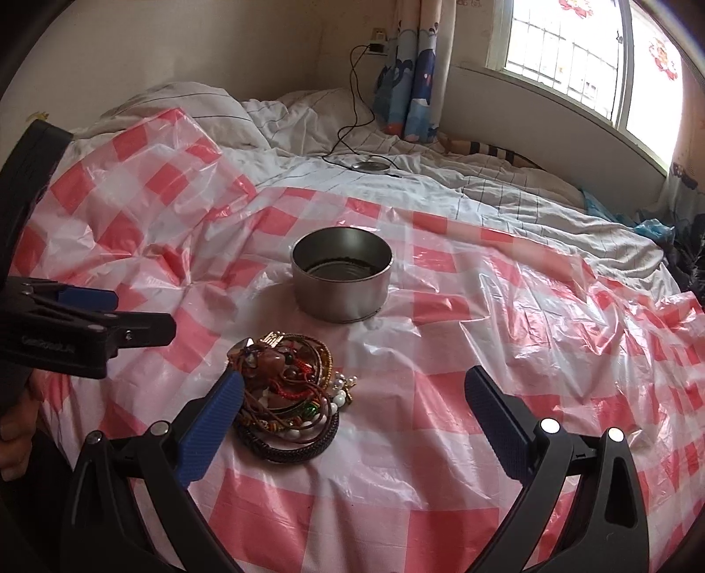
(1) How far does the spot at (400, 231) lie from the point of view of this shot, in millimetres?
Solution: 395 millimetres
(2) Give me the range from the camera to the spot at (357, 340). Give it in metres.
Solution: 0.230 metres
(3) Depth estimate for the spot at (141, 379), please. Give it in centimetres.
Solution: 14.5 centimetres
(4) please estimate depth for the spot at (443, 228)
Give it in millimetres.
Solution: 410 millimetres
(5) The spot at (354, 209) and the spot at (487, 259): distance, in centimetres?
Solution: 21.6 centimetres
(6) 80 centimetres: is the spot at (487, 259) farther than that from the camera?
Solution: nope
